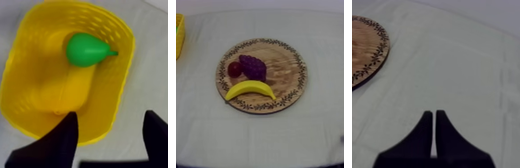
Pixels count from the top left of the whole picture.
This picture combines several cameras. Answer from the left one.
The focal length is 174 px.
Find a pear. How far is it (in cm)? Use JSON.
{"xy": [85, 48], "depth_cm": 29.5}
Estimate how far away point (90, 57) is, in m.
0.305
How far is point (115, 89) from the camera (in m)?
0.282
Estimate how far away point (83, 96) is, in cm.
36.0
